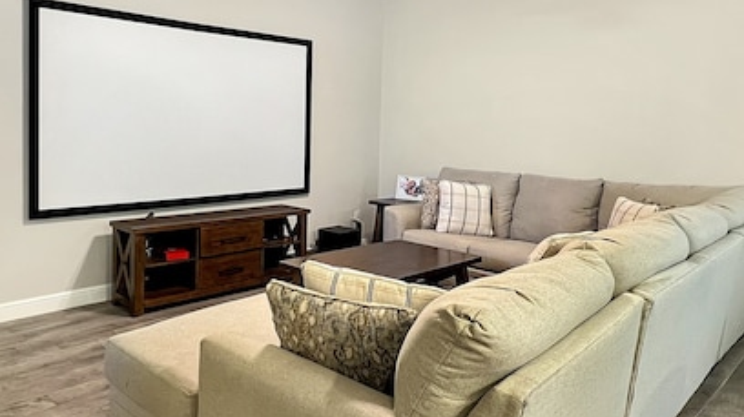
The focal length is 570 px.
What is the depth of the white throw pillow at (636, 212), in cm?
358.8
